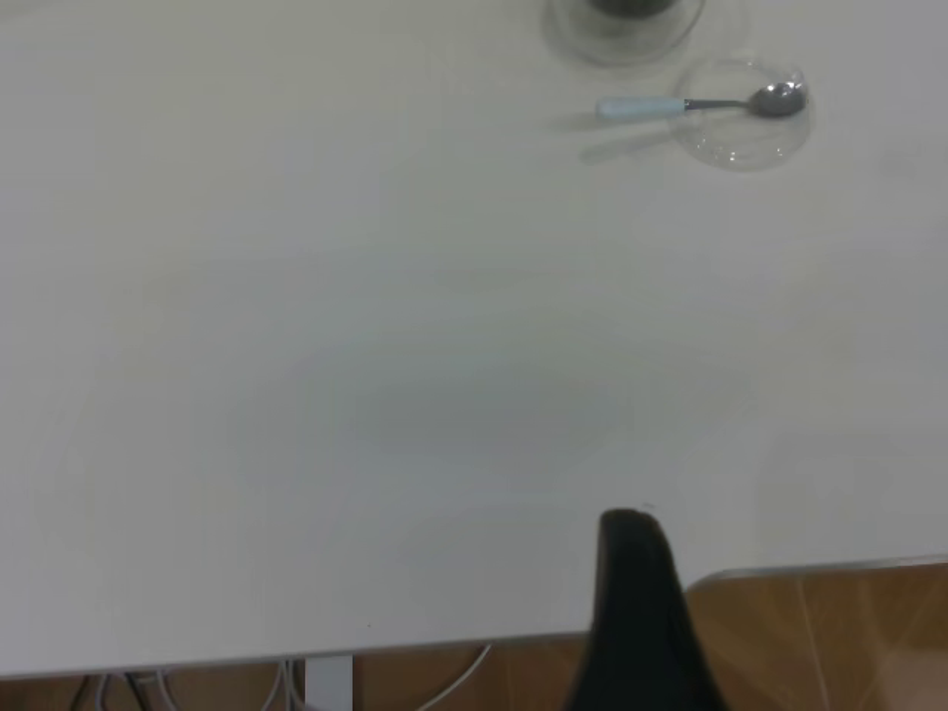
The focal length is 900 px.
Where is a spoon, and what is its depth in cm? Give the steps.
Location: (781, 99)
Edge pixels: (599, 116), (806, 97)
Size in pixels = √((806 - 599)² + (116 - 97)²) = 208 px
Physical size ≈ 13.3 cm
Distance from the camera = focal length × physical size / size in pixels = 900 × 13.3 / 208 = 57.5 cm
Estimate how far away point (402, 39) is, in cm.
61.5
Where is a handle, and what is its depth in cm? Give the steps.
Location: (649, 107)
Edge pixels: (596, 109), (685, 109)
Size in pixels = 685 - 596 = 89 px
Physical size ≈ 5.7 cm
Distance from the camera = focal length × physical size / size in pixels = 900 × 5.7 / 89 = 57.6 cm
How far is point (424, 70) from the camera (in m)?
0.603
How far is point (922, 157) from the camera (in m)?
0.569
